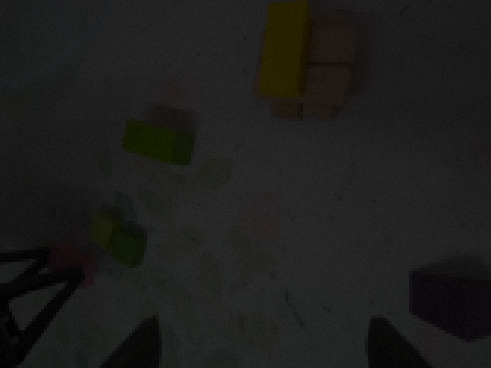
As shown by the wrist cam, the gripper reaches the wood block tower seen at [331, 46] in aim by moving up.
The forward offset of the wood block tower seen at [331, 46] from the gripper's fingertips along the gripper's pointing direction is 0.160 metres.
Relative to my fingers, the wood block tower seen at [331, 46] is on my right.
